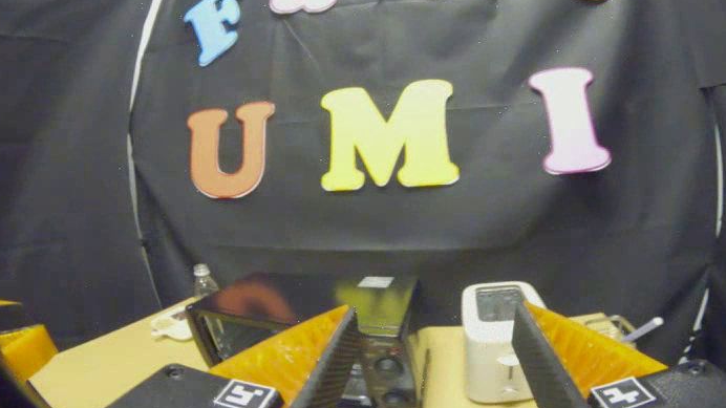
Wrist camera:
Between the toaster seen at (x=494, y=341) and the oven seen at (x=390, y=314), the distance is 143 mm.
The estimated depth of the point at (x=458, y=29) from the camera is 745 mm.
A straight line from the point at (x=261, y=234) to the point at (x=405, y=210) would be 402 mm long.
Subtracting the depth of the toaster seen at (x=494, y=341) from that of the point at (x=679, y=273) gives 216 mm.
Measured from the camera, the oven seen at (x=390, y=314) is 427 mm away.
In camera coordinates, the point at (x=405, y=210) has a depth of 828 mm.
